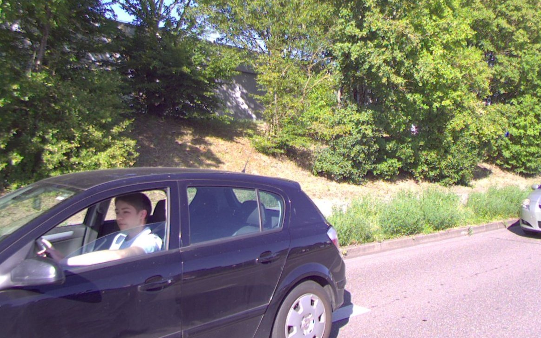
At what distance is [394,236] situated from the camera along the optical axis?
27.7 feet

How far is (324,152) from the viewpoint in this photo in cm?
1536

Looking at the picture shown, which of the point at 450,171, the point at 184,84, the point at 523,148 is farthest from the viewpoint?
the point at 523,148

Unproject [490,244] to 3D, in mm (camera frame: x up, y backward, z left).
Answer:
(-1362, -8724, -4121)

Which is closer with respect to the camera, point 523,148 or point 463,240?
point 463,240

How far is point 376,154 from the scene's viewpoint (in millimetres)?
15941

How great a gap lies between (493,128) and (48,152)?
1657 cm

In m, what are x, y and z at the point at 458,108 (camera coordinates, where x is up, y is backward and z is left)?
(2.25, -17.79, -7.24)

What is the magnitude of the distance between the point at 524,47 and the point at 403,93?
13133mm

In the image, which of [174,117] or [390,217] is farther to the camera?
[174,117]

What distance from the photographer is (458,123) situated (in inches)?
689

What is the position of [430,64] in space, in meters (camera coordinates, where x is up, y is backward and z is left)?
(3.03, -13.82, -4.79)

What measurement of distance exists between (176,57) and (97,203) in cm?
1165

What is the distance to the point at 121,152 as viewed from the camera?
1050 centimetres

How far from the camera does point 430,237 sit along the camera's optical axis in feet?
29.8

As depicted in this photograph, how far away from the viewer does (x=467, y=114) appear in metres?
18.1

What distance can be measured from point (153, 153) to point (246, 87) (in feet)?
100

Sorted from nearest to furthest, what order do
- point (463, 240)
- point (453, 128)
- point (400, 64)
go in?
point (463, 240)
point (400, 64)
point (453, 128)

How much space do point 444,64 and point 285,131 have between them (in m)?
5.46

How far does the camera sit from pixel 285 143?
1557 cm

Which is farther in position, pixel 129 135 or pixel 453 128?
pixel 453 128

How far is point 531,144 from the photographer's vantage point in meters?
24.7

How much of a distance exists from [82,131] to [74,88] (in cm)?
98
